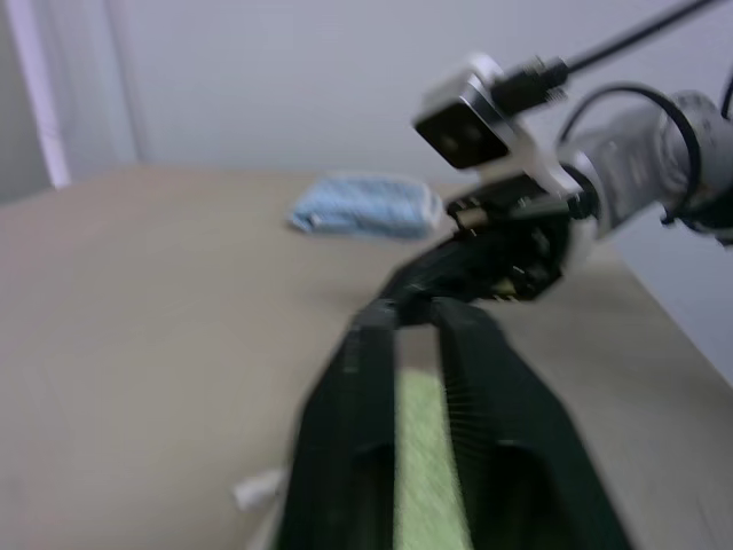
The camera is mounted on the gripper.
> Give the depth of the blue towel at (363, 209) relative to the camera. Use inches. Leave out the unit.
20.1
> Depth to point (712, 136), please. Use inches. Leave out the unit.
10.1
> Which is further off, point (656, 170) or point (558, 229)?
point (656, 170)
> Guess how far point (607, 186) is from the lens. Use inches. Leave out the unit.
10.0
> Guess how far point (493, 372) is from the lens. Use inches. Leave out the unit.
2.8
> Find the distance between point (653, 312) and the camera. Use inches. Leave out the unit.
14.4
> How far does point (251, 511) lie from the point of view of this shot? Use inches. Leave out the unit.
7.8
